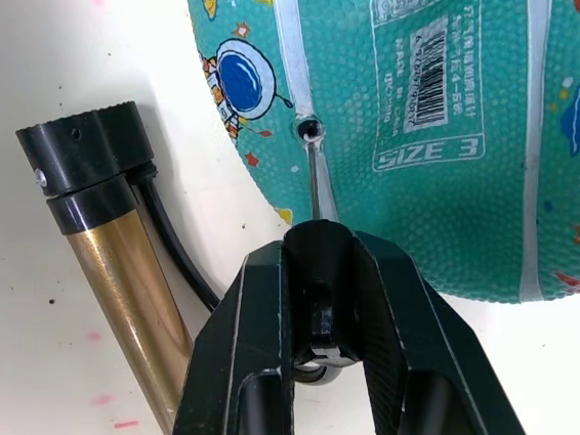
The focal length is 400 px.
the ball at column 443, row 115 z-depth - 11 cm
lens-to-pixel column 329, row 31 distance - 10 cm
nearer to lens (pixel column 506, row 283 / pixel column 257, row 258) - pixel column 257, row 258
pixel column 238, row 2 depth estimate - 10 cm
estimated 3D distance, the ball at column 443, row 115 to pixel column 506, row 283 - 5 cm
